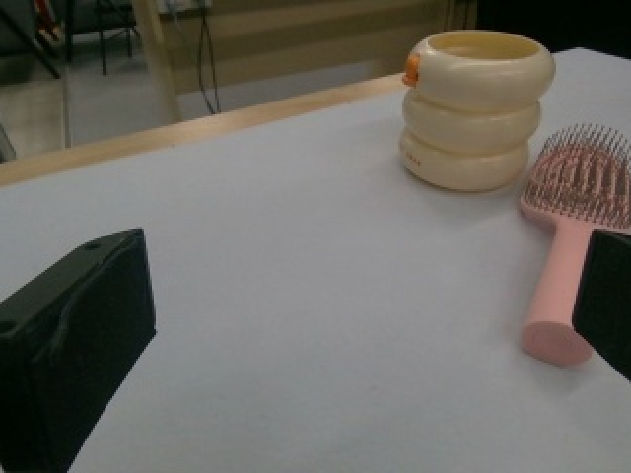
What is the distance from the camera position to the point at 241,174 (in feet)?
1.22

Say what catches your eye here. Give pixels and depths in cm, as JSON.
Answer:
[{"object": "pink hairbrush", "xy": [576, 211], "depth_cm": 27.9}, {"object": "cream ribbed cup", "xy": [476, 109], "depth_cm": 29.0}]

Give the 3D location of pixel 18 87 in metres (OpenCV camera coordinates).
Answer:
(-1.901, -0.954, 2.729)

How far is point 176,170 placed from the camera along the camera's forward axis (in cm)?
38.1

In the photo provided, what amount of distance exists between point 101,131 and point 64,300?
2380 millimetres

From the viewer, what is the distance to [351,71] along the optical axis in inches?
66.33

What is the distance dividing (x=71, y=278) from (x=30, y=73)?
3.63 meters

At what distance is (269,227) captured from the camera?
31.2 cm

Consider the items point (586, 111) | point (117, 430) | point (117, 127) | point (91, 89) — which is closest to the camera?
point (117, 430)

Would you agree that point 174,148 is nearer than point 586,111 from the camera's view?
Yes

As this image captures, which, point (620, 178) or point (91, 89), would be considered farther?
point (91, 89)

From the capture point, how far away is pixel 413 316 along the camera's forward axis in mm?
243

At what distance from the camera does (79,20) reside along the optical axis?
3.05 m

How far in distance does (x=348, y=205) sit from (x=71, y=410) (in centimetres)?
27.6

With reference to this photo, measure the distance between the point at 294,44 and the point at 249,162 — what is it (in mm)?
1318

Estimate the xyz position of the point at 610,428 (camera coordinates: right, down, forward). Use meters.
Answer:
(0.131, 0.086, 0.188)

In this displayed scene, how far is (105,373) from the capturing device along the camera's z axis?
74 mm

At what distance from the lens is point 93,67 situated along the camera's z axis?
2.96m
